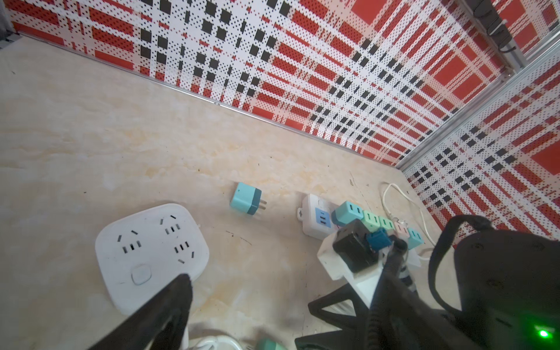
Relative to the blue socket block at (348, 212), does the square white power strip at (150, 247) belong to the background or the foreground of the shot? the foreground
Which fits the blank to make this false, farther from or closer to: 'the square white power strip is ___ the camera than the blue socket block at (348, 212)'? farther from
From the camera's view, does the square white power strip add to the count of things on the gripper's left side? yes
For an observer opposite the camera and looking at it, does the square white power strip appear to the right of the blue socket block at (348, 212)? yes
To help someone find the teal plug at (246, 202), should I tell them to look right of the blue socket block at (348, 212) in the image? no
